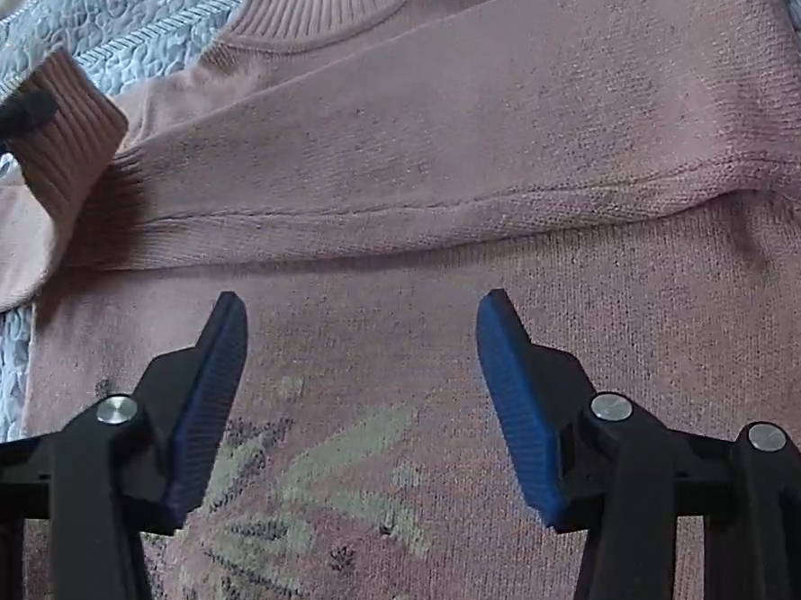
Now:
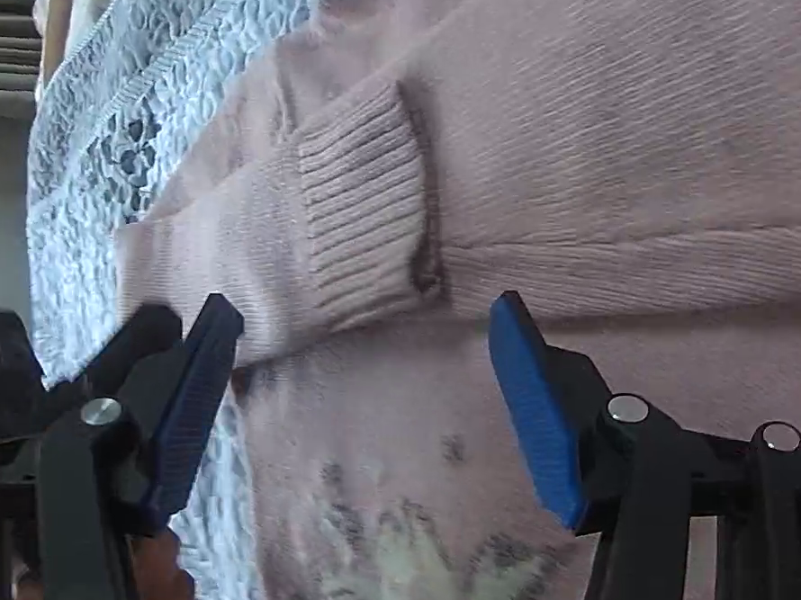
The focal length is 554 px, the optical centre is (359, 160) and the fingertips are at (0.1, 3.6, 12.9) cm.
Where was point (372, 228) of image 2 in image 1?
[189, 200]
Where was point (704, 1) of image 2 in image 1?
[427, 94]
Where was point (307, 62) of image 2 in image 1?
[172, 97]
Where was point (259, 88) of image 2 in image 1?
[129, 108]
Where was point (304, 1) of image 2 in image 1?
[183, 58]
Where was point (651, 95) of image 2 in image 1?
[383, 139]
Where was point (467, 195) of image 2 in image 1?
[260, 186]
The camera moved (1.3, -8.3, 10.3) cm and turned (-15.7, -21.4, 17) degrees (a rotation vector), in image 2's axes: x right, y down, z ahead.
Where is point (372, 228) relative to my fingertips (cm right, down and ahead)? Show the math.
Match in image 1: (189, 200)
Lens distortion: small
Without the rotation = (189, 200) rotated by (15.7, 21.4, -17) degrees = (395, 65)
Disparity in y = 65 - 228 = -163 px
Pixels from centre = 65 - 160 = -95 px
Depth = (focal length * move down - pixels from centre * move ahead) / disparity = (554 * (-8.3) - (-95) * 10.3) / (-163) = (-4598.2 - (-978.5)) / (-163) = -3619.7 / (-163) = 22.2 cm
Right of the camera = (x - centre x) * depth / focal length = (372 - 359) * 22.2 / 554 = 0.5 cm
Down from the camera = (y - centre y) * depth / focal length = (228 - 160) * 22.2 / 554 = 2.7 cm
From the fingertips = (right, down, depth) - fingertips = (0.5, 2.7, 22.2) - (0.1, 3.6, 12.9) = (0.4, -0.9, 9.3) cm
Between the fingers? no
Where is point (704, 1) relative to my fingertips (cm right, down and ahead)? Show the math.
Match in image 1: (427, 94)
Lens distortion: too large to triangulate
Estimated depth: about 12.5 cm
Right of the camera: about 9.4 cm
Down from the camera: about -4.3 cm
From the fingertips = (right, down, depth) - fingertips = (9.4, -4.3, 12.5) - (0.1, 3.6, 12.9) = (9.3, -7.9, -0.4) cm
Between the fingers? no
